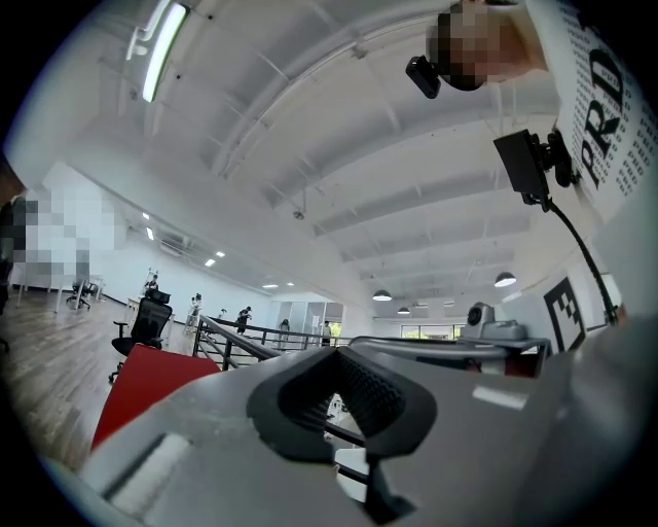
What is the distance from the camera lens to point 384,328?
5626 millimetres

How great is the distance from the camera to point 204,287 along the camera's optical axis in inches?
185.40

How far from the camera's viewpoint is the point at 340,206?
309.2 centimetres

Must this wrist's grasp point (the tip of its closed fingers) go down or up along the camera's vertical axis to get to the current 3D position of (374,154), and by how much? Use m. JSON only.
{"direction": "up", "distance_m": 1.589}

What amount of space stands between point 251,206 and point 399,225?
318.1 cm

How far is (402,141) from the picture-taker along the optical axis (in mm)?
1537

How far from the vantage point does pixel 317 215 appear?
134.14 inches

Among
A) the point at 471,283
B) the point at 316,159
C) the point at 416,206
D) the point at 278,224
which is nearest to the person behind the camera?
the point at 316,159

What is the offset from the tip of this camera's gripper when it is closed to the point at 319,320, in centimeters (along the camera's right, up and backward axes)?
(-38.0, -172.5, -495.5)

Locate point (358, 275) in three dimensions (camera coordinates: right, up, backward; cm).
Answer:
(103.4, -27.3, -564.7)

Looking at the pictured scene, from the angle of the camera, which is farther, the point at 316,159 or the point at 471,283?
the point at 471,283

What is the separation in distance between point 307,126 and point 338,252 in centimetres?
350.9

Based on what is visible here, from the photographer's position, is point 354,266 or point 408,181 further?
point 354,266

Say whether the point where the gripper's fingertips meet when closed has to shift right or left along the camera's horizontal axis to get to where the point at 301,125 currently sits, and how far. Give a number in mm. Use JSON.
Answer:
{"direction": "left", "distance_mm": 383}

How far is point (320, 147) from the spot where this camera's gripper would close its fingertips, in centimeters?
255.3

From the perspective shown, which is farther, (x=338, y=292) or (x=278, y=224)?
(x=338, y=292)

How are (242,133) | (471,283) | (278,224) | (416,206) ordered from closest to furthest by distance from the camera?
(242,133)
(416,206)
(278,224)
(471,283)

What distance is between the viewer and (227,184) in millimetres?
2290

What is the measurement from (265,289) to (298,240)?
10.097 ft

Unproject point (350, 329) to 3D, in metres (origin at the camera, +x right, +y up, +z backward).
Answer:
(0.681, -2.133, -5.100)

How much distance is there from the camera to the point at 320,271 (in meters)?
4.096

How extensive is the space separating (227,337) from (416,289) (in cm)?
624.0

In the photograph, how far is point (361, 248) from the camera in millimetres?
4500

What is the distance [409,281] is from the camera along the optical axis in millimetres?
5281

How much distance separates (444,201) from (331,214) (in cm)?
228.3

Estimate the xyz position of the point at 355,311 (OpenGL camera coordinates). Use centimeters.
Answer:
(90.1, -157.0, -544.5)

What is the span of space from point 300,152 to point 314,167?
305 mm
